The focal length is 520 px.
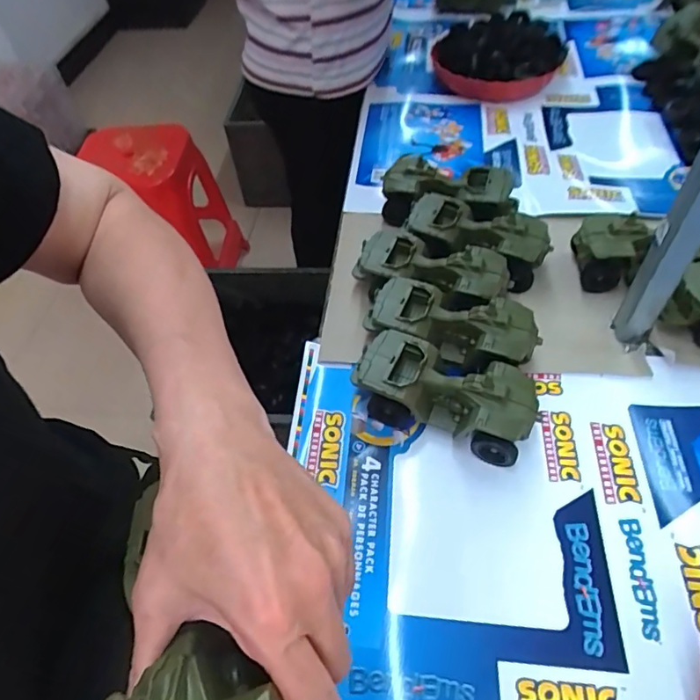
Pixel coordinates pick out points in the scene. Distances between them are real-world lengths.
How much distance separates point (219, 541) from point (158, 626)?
45 mm

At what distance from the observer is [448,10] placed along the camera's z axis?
119.7cm

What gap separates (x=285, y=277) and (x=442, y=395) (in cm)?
83.2

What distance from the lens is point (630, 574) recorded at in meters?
0.461

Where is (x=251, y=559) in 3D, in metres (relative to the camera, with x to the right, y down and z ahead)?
(-0.037, 0.078, 0.194)

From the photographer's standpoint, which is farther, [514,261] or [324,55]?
[324,55]

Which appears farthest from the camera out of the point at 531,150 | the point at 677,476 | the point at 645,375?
the point at 531,150

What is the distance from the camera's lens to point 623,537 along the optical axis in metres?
0.480

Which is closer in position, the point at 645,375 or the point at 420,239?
the point at 645,375

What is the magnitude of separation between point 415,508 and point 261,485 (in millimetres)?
373

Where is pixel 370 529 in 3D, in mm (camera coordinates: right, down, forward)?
(20, 172, 500)

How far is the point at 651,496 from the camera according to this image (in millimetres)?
498

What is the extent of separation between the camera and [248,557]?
194mm

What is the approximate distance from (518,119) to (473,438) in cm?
65.7

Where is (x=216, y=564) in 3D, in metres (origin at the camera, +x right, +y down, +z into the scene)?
(-0.050, 0.080, 0.195)

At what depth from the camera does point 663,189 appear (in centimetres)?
79.3

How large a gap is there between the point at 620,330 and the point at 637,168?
32.6 centimetres

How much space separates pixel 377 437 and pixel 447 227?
28.4cm

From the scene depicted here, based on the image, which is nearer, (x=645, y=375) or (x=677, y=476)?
(x=677, y=476)

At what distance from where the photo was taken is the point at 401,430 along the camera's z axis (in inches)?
21.99

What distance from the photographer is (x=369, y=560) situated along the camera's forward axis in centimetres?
48.4

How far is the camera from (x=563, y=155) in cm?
84.4

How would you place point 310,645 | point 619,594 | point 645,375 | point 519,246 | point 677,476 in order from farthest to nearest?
point 519,246 > point 645,375 > point 677,476 > point 619,594 > point 310,645
